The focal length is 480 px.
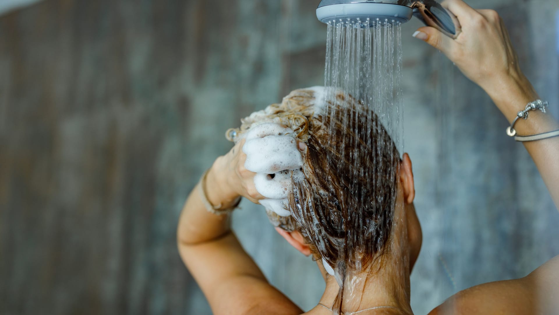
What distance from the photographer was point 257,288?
3.42ft

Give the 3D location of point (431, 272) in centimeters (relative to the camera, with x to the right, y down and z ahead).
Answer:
(47, 35, 147)

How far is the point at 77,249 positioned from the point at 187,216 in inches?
75.4

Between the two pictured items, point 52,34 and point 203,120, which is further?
point 52,34

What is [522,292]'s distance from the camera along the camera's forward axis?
735 millimetres

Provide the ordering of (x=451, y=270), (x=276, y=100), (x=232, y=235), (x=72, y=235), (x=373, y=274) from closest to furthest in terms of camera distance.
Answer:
(x=373, y=274), (x=451, y=270), (x=232, y=235), (x=276, y=100), (x=72, y=235)

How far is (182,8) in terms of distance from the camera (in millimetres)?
2420

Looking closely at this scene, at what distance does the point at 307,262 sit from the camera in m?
1.92

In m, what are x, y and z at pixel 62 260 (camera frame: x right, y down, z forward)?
(-1.30, 0.61, 2.85)

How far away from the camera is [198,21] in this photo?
2.35m

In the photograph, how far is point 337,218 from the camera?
785 millimetres

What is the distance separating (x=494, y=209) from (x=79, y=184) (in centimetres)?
243

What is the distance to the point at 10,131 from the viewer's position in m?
3.11

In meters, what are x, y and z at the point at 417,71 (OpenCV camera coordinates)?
(0.44, -0.27, 1.51)

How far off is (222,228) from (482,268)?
0.60 meters

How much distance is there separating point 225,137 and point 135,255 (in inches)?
32.9

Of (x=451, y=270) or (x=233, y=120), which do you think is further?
(x=233, y=120)

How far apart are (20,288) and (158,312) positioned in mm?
1128

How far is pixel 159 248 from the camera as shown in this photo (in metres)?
2.46

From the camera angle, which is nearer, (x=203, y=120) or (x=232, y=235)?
(x=232, y=235)

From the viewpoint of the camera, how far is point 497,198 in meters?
1.01

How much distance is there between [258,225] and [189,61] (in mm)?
893

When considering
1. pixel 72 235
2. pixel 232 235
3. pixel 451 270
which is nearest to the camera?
pixel 451 270
